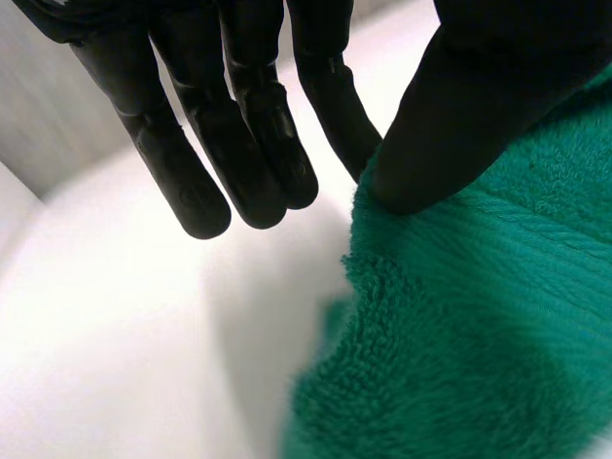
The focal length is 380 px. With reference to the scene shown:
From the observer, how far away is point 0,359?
0.934 feet

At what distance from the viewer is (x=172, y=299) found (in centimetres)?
24.9

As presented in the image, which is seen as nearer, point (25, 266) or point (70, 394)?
point (70, 394)

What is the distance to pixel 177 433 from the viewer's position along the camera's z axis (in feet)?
0.55

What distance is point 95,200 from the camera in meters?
0.48

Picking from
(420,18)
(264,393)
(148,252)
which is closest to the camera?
(264,393)

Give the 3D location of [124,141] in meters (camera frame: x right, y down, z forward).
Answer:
(-0.278, -0.135, 0.581)

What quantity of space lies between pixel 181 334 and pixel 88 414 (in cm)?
6.1

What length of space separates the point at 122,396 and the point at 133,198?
275 millimetres

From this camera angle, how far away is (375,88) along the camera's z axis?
0.40 metres

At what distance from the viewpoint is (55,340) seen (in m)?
0.27

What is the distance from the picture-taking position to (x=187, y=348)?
20.7cm

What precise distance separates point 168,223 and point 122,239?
2.13 inches

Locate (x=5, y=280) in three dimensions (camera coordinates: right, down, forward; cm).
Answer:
(-32.5, 5.5, 40.9)

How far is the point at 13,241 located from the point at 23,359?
10.51 inches

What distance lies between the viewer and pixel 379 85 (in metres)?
0.40

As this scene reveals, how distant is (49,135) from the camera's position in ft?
1.79

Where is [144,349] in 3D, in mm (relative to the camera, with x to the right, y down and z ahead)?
(-94, 70, 221)

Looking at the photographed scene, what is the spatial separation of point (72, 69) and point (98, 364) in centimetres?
45.8

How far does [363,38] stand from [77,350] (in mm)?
526

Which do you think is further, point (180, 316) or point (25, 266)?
point (25, 266)

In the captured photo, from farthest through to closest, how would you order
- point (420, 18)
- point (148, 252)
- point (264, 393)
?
point (420, 18) > point (148, 252) > point (264, 393)

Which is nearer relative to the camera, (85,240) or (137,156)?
(85,240)
